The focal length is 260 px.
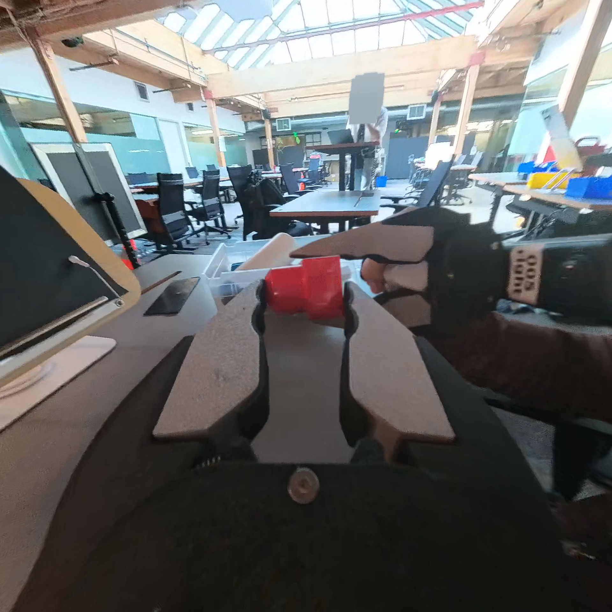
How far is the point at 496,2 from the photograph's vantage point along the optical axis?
4217 mm

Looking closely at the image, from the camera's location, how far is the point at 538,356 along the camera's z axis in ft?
1.031

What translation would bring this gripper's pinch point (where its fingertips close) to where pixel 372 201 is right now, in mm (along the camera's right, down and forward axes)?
(512, -787, 1824)

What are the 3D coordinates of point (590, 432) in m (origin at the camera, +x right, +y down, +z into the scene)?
(0.385, 0.171, 0.348)

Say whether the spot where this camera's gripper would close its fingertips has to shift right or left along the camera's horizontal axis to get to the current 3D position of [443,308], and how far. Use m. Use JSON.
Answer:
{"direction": "right", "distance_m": 0.102}

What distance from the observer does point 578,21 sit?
3.910 metres

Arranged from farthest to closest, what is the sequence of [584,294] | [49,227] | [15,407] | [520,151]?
[520,151] → [49,227] → [15,407] → [584,294]

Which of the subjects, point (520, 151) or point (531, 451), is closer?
point (531, 451)

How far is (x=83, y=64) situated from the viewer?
4863 mm

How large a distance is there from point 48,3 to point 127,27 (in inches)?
49.25

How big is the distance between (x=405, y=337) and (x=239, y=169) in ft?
8.103

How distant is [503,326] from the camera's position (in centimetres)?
31.4

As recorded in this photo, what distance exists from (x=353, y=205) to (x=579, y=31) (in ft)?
18.037

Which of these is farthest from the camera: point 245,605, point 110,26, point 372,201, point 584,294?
point 110,26

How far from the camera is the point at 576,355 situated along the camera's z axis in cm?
31.1

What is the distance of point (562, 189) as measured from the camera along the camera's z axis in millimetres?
1871

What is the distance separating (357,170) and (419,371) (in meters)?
3.799

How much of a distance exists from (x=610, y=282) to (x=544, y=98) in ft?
22.610

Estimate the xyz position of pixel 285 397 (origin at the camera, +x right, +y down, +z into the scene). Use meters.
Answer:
(-0.028, 0.120, 0.339)

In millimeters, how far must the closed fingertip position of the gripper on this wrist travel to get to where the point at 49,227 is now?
459

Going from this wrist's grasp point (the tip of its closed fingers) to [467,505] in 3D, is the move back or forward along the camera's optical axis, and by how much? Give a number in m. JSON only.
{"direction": "back", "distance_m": 0.104}

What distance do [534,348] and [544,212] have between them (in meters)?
2.175

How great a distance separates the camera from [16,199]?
14.39 inches

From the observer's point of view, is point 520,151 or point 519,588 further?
point 520,151

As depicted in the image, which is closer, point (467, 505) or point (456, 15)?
point (467, 505)

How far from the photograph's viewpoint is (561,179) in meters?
1.784

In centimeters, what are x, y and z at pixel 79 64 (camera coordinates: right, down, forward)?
(-426.6, -454.2, 483.6)
